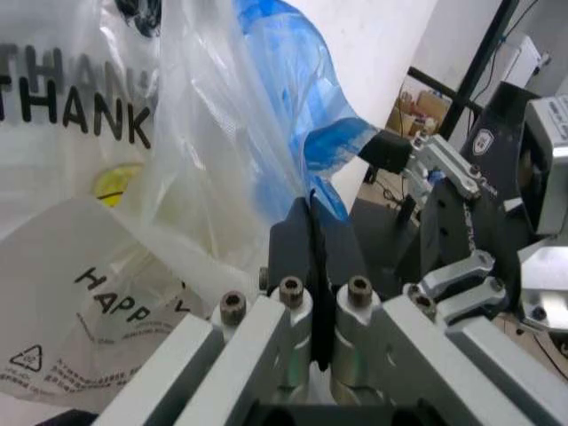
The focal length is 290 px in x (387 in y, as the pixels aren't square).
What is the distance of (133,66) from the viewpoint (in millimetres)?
261

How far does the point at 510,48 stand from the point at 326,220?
2775mm

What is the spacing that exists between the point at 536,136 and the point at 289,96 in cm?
12.9

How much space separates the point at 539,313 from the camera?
17.0 centimetres

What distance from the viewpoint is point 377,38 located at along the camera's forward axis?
1.598 ft

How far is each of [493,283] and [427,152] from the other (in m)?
0.082

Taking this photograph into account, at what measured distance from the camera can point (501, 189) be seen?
599mm

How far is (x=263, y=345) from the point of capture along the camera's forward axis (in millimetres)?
67

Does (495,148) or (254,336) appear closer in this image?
(254,336)

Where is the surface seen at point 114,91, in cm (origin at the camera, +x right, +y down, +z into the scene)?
(-15.4, -8.4, 26.2)

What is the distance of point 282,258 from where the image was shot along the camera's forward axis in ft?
0.326

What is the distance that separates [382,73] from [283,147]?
1.537ft

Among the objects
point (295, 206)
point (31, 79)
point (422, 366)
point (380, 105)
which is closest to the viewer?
point (422, 366)

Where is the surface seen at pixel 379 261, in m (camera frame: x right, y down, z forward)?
(0.390, 0.141, 1.157)

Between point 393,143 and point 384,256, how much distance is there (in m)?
1.046

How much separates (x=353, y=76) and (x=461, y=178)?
1.128ft

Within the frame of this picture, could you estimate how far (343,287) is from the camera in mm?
88

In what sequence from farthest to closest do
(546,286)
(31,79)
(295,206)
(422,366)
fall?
(31,79) → (546,286) → (295,206) → (422,366)

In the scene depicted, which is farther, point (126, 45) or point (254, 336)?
point (126, 45)

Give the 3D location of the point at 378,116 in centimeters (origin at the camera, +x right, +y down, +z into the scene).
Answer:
(19.9, -15.1, 59.5)

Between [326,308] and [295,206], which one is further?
[295,206]

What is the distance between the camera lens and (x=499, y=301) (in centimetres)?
16.0

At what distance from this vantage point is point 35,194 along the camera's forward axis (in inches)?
10.34
